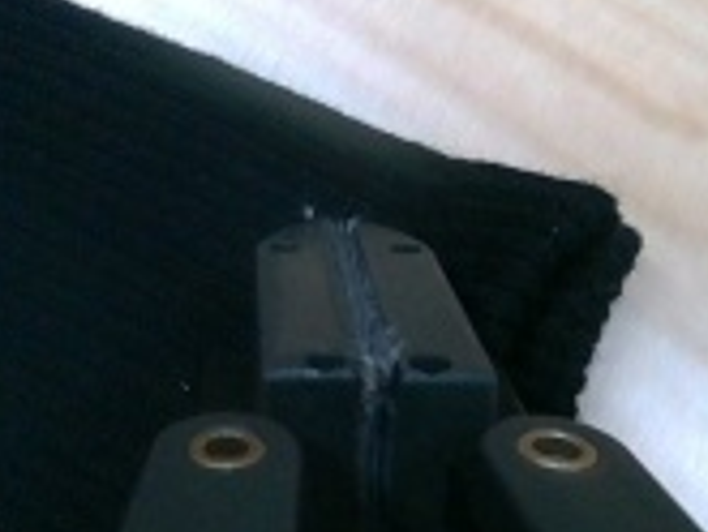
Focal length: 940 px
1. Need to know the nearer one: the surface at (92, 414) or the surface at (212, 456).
The surface at (212, 456)
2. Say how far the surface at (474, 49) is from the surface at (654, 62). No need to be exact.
3 centimetres
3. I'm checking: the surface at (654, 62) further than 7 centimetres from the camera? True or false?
True
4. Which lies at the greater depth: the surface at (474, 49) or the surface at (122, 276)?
The surface at (474, 49)
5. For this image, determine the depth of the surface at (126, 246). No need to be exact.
10 centimetres
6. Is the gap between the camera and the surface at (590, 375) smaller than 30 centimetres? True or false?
True
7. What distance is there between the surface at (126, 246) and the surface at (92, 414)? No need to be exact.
2 centimetres
